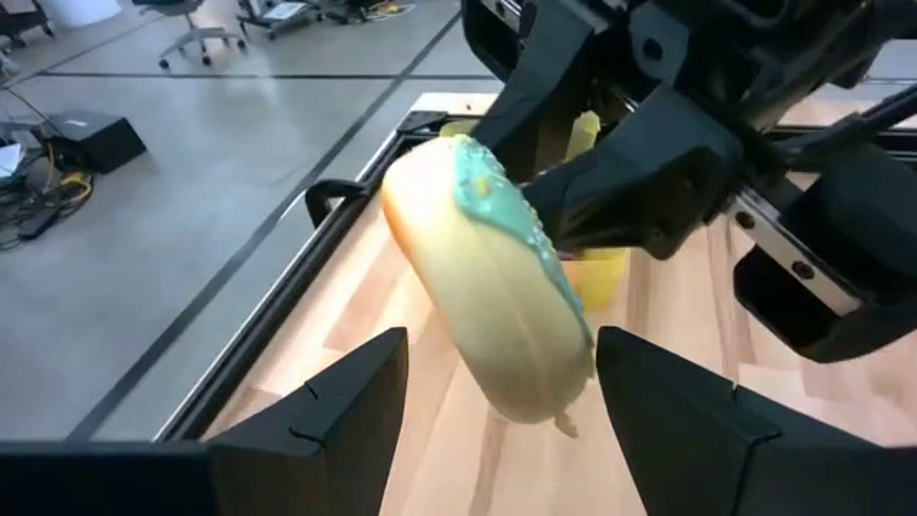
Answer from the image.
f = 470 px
For pointing at the donut near [463, 221], the required shift in the wrist image is up.
